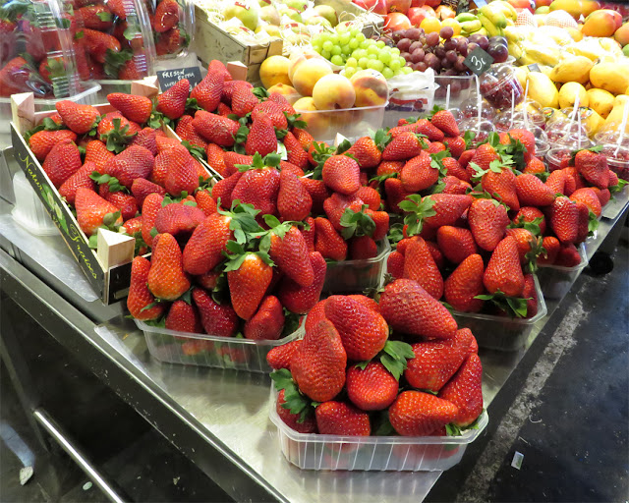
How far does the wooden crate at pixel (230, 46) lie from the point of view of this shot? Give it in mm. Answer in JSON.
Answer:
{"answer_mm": 1210}
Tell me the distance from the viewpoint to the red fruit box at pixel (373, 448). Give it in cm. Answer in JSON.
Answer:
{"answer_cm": 68.9}
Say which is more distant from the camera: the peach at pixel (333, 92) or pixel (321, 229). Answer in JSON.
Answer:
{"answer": "peach at pixel (333, 92)"}
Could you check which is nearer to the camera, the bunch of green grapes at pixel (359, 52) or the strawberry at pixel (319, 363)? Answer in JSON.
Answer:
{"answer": "strawberry"}
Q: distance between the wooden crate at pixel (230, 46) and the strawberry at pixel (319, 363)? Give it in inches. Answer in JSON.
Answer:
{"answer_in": 28.2}
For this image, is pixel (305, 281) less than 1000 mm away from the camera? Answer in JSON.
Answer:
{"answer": true}
